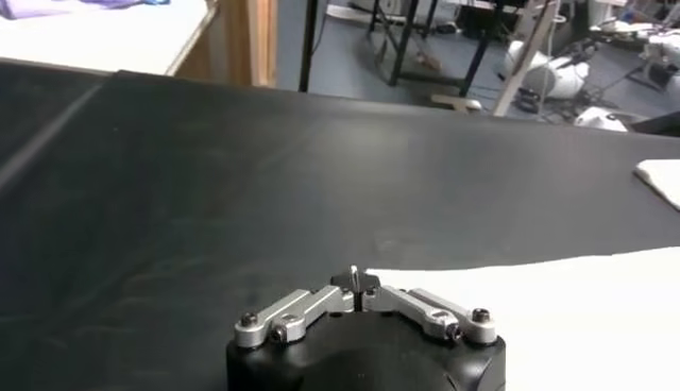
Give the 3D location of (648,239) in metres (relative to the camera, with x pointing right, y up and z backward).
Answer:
(0.274, -0.038, -0.307)

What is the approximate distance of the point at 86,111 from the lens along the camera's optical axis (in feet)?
1.010

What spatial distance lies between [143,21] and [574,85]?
2774 mm

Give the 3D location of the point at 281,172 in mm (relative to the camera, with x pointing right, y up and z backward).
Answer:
(-50, 20, -291)

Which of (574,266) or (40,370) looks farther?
(574,266)

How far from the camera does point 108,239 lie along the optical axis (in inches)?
8.69

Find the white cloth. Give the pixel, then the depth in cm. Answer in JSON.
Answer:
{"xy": [595, 307], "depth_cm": 24.2}

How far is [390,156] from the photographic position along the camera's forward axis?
13.06 inches

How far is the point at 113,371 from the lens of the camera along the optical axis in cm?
16.9

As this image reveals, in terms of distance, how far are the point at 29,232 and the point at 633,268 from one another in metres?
0.433

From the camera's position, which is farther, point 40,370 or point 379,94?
point 379,94

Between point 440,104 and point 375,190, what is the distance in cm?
206.9

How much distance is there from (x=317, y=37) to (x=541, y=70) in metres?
1.630

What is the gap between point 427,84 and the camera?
7.822 ft

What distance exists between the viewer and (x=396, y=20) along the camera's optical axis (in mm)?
3166

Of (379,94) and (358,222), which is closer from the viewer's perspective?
(358,222)

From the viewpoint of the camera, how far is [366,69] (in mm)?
2409

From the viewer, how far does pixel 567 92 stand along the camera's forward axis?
8.051 feet
